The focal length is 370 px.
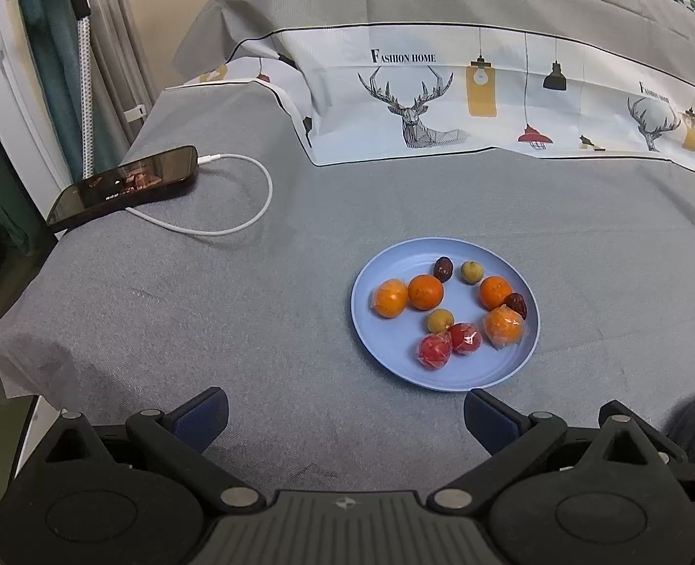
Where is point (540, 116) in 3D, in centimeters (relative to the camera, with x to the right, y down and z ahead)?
(40.6, -35.7, 63.4)

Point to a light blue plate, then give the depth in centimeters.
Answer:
[387, 360], 33.8 centimeters

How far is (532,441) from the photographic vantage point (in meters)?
0.08

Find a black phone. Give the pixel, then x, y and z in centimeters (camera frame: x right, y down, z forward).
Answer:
[125,185], at (-20.6, -9.3, 28.5)

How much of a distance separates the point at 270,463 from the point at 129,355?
121mm

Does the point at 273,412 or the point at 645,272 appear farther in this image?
the point at 645,272

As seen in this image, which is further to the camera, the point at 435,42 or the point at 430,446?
the point at 435,42

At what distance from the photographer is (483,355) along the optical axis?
337 mm

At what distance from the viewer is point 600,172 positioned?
0.55 metres

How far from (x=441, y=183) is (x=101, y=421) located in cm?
53.4

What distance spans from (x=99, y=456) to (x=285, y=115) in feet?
1.76

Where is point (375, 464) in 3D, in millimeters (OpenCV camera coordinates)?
(24, 151, 276)

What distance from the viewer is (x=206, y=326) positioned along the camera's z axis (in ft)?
0.83

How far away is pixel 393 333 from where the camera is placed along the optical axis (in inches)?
14.22

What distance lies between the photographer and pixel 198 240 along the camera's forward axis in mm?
283

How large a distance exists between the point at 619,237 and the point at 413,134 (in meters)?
0.41

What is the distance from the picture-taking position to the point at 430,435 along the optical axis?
293mm

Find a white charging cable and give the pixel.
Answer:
(271, 191)

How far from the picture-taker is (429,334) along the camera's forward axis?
357 millimetres
